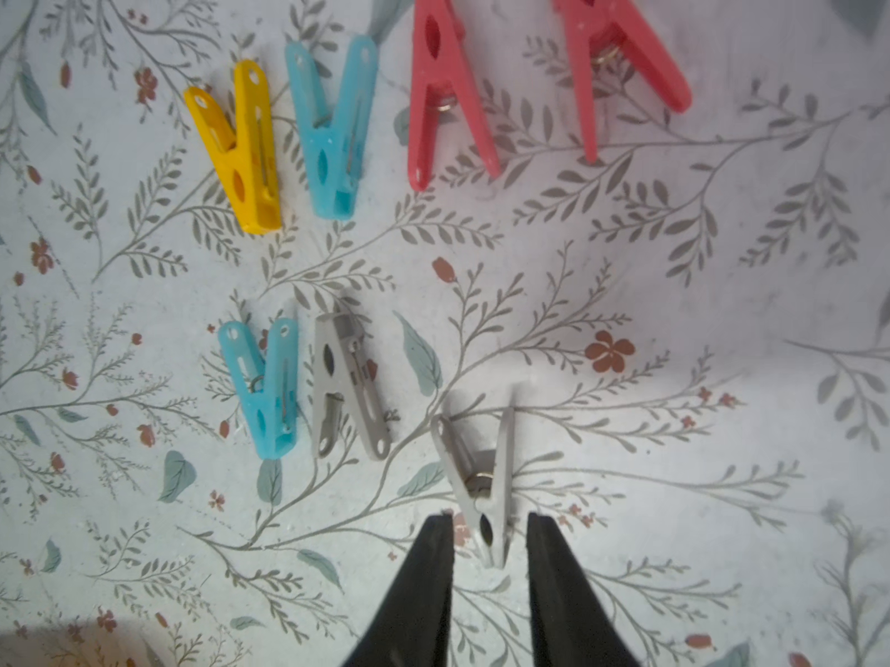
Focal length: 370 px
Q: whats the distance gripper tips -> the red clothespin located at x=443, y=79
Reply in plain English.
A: 12.4cm away.
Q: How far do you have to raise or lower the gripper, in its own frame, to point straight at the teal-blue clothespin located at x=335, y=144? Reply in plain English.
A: The gripper should go 8.3cm up.
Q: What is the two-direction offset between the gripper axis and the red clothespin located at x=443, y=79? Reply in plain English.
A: Move 1.5cm left and 10.0cm up.
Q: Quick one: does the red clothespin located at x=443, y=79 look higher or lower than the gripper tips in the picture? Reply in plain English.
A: In the picture, the red clothespin located at x=443, y=79 appears higher than the gripper tips.
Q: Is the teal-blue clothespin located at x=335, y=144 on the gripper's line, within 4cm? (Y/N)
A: N
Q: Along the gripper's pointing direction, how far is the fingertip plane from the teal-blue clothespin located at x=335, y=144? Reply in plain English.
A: 7.7cm.
